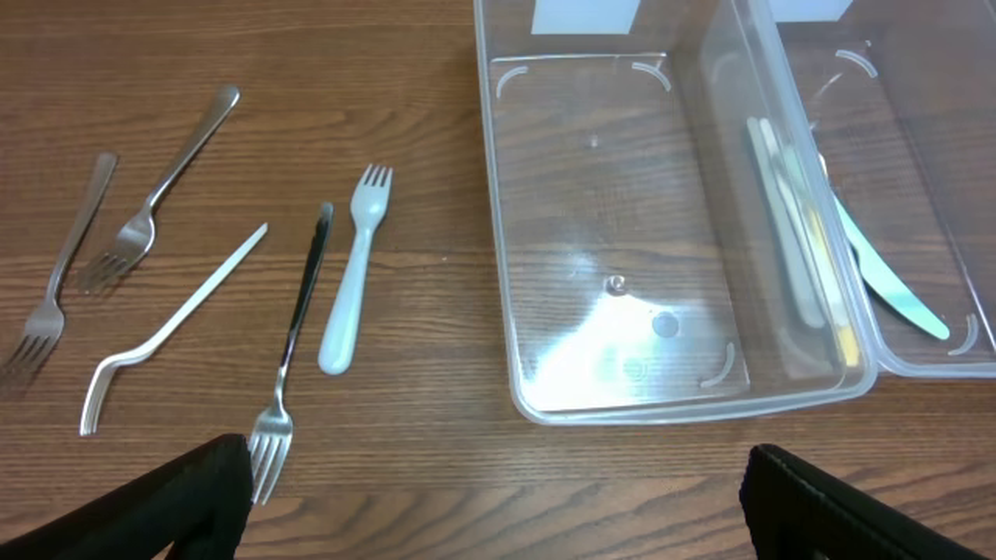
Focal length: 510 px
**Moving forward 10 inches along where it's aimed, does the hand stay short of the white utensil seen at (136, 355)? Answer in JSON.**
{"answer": false}

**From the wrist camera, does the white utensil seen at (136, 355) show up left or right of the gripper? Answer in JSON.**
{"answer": "left"}

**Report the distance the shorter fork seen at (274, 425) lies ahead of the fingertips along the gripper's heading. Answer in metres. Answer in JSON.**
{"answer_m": 0.173}

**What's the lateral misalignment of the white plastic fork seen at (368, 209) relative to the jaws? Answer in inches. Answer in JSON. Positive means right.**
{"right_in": -3.7}

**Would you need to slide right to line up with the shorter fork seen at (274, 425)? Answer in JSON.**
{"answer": false}

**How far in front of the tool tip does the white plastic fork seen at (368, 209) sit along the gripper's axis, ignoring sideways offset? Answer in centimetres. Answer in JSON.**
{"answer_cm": 27.7}

